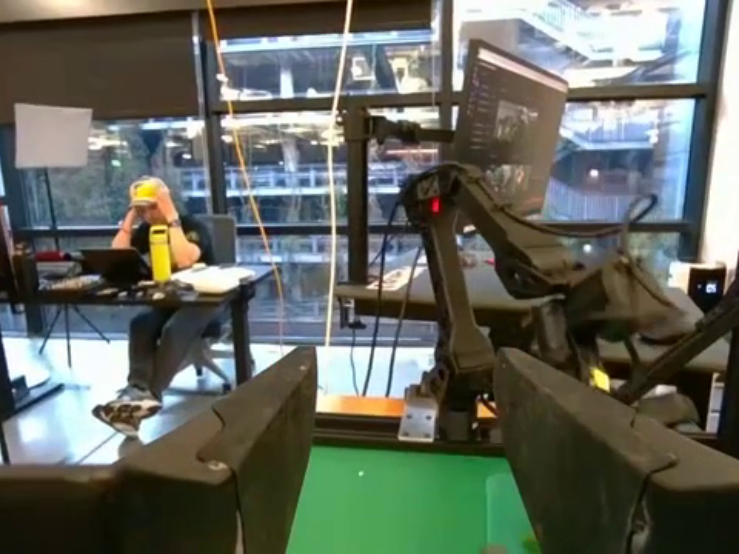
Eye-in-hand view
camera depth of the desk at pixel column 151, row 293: 1.83 m
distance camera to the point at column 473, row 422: 0.70 m
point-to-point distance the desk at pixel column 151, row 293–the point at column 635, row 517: 1.96 m
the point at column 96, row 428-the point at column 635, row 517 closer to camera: the point at column 635, row 517
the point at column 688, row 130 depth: 2.97 m
